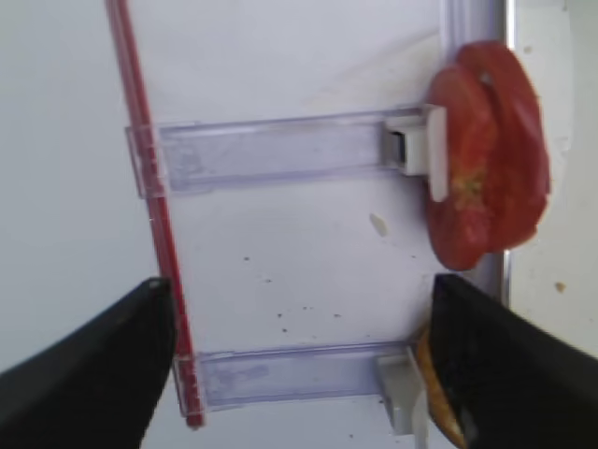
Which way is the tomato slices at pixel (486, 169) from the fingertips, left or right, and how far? right: 78mm
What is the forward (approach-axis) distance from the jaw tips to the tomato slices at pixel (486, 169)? roughly 82mm
